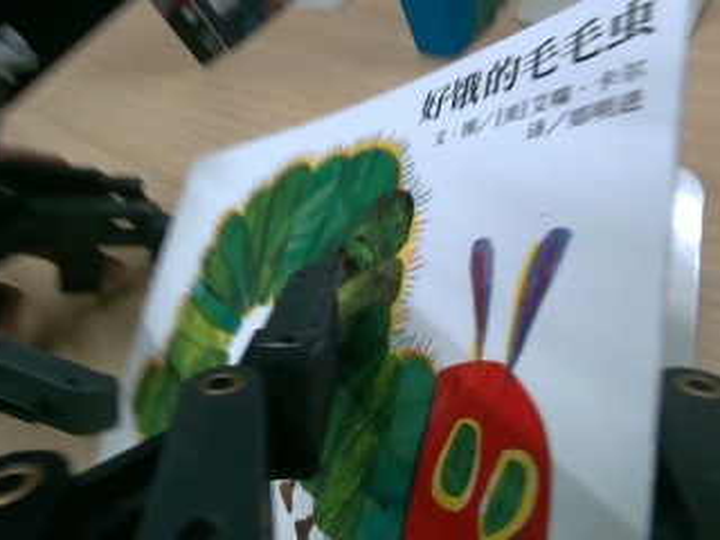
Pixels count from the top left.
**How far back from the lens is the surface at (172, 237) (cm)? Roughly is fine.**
I'd say 21 cm.

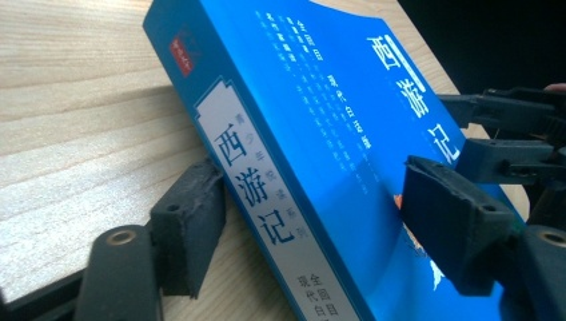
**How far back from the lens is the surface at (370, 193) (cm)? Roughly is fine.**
I'd say 9 cm.

